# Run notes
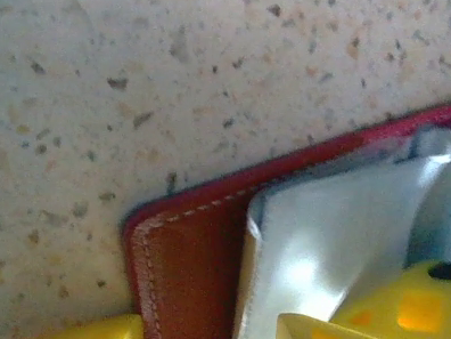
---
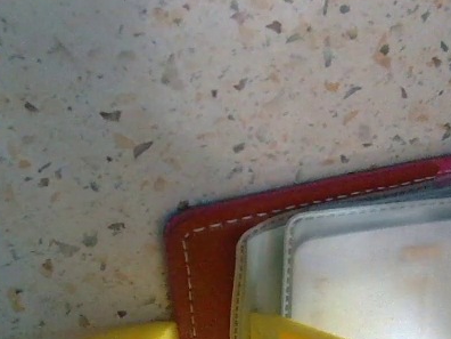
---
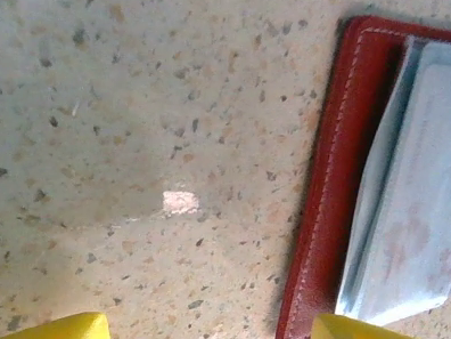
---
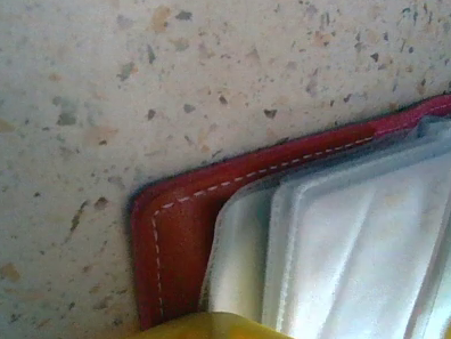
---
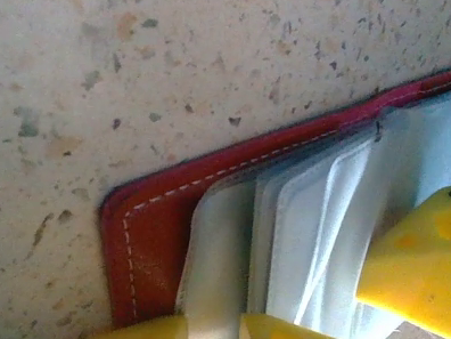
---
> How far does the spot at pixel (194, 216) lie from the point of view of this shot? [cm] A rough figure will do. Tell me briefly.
Depth: 8 centimetres.
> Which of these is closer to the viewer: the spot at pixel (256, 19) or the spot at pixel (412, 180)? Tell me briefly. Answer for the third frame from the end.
It looks like the spot at pixel (256, 19) is nearer.
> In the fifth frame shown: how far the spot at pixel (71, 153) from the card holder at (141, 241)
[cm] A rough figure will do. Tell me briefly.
Best guess: 2 centimetres.
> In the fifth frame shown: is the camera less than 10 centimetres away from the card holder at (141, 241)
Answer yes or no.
Yes.
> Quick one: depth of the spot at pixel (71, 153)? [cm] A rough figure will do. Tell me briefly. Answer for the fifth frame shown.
Roughly 6 centimetres from the viewpoint.
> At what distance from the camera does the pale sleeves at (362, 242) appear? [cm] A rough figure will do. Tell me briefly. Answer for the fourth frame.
Looks like 10 centimetres.
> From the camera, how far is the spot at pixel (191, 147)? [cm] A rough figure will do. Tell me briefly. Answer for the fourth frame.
8 centimetres, roughly.
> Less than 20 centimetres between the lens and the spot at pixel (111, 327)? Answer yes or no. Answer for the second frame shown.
Yes.
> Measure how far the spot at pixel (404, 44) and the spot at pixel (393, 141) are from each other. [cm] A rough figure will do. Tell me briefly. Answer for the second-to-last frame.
Looks like 2 centimetres.
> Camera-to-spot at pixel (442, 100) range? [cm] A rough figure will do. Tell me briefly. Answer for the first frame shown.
12 centimetres, roughly.
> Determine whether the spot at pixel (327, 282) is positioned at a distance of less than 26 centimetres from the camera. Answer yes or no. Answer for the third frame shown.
Yes.
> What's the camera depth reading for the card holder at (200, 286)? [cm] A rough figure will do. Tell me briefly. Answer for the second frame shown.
The card holder at (200, 286) sits about 8 centimetres away.
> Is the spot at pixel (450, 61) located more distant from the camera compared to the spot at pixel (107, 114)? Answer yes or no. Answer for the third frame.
Yes.
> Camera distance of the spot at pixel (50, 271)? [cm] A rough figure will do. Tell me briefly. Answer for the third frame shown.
9 centimetres, roughly.
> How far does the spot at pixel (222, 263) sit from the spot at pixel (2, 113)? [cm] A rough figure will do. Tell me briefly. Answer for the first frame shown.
About 5 centimetres.
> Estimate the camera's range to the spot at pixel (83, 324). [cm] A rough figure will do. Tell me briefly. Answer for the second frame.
8 centimetres or so.
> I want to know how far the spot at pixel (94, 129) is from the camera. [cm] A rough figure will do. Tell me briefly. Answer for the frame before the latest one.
Estimated at 6 centimetres.
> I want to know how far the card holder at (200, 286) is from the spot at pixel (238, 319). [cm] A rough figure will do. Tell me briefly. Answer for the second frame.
Looks like 1 centimetre.
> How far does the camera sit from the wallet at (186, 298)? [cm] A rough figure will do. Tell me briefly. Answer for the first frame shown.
The wallet at (186, 298) sits about 9 centimetres away.
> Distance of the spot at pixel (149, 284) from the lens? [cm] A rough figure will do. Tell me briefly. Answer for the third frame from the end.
About 11 centimetres.
